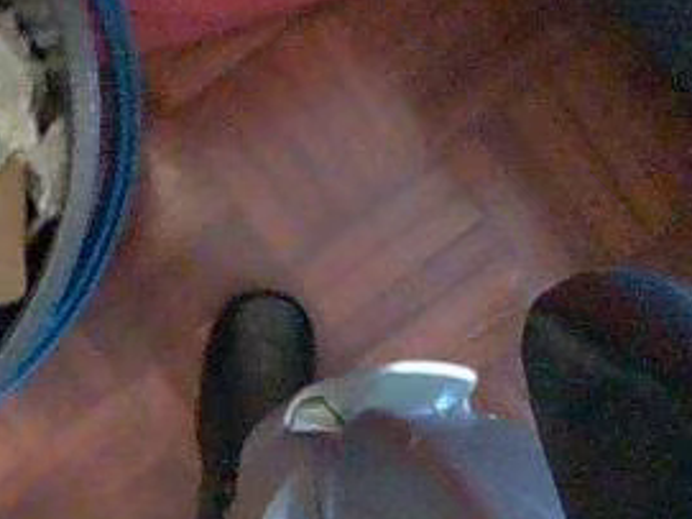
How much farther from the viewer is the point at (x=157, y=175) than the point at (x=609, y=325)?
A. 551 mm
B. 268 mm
A. 551 mm
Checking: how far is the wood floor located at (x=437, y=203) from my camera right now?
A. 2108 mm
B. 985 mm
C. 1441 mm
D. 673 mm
D. 673 mm
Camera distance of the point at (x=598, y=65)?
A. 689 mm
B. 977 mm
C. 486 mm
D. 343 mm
A. 689 mm
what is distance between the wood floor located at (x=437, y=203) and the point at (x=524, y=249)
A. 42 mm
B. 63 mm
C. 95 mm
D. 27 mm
B. 63 mm
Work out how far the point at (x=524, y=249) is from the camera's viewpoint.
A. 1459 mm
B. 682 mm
B. 682 mm
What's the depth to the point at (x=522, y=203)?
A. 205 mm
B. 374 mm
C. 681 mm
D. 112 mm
C. 681 mm
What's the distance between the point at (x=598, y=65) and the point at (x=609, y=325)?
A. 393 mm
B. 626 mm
B. 626 mm
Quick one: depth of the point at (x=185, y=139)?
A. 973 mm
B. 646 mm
B. 646 mm
